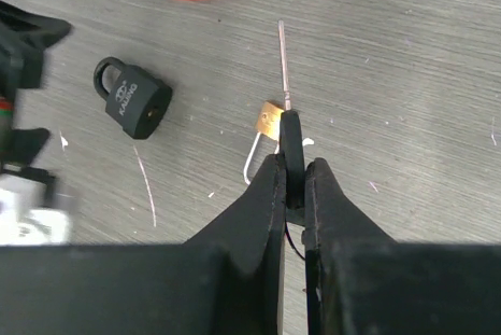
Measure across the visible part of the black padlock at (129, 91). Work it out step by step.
True span ~ 5.3 cm
Opposite edges: (114, 117), (143, 69)
Apparent span = sqrt((143 - 114)**2 + (117 - 69)**2) = 56 px
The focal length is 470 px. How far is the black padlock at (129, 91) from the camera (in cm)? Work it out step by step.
Distance = focal length * true span / apparent span = 470 * 5.3 / 56 = 44.5 cm
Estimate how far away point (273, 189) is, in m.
0.110
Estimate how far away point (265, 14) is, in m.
0.400
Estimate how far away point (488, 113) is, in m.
0.331
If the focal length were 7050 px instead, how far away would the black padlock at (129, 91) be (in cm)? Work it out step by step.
Distance = focal length * true span / apparent span = 7050 * 5.3 / 56 = 667.2 cm
